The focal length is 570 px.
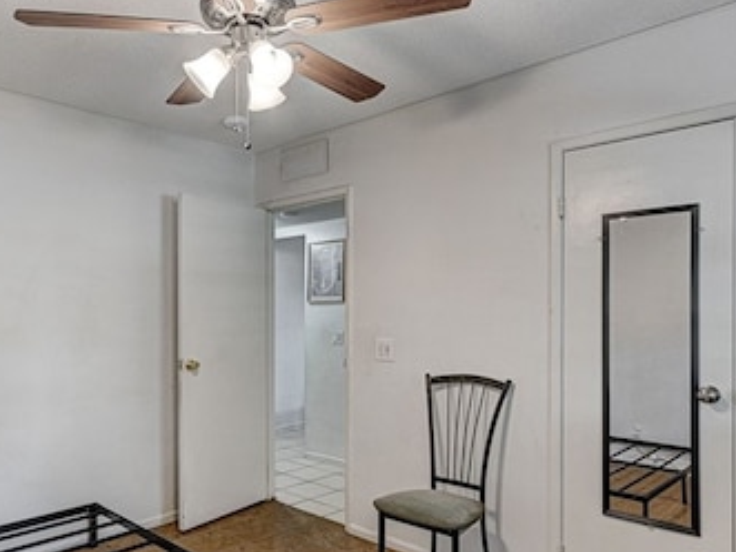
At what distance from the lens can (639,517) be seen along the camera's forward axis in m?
2.42

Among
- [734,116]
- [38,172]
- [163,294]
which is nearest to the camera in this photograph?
[734,116]

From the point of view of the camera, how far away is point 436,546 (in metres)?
2.91

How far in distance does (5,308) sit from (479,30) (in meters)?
2.53

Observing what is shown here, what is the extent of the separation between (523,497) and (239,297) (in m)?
2.03

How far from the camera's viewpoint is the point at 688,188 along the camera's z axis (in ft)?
7.89

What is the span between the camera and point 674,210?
2.42 metres

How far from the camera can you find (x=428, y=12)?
1.61m

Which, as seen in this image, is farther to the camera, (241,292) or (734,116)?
(241,292)

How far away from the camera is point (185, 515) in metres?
3.20

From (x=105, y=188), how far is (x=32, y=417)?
4.34ft

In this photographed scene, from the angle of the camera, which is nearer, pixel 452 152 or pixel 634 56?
pixel 634 56

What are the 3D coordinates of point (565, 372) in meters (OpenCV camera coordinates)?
(0.84, 0.43, 2.62)

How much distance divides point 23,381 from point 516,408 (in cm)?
245

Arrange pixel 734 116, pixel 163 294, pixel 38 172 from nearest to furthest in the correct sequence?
pixel 734 116, pixel 38 172, pixel 163 294

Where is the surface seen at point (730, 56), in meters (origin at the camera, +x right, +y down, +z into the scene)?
(1.28, -0.78, 2.35)

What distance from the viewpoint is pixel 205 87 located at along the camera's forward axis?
5.54 ft

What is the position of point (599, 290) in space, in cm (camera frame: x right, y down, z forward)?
(94, 7, 256)

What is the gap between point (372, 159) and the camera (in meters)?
3.36

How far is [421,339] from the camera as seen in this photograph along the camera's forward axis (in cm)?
310

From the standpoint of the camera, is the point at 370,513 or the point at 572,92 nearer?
the point at 572,92

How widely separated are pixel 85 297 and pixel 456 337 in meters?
2.02

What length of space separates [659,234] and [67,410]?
2916mm
